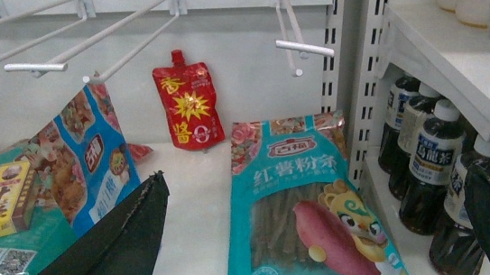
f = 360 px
the teal snack bag at x=313, y=229 left/right from fingers - 1.2 inches to the right
the teal snack bag at x=313, y=229 approach-axis distance ahead of gripper - 8.5 inches
Aim at the teal snack bag at x=313, y=229 image vertical direction - down
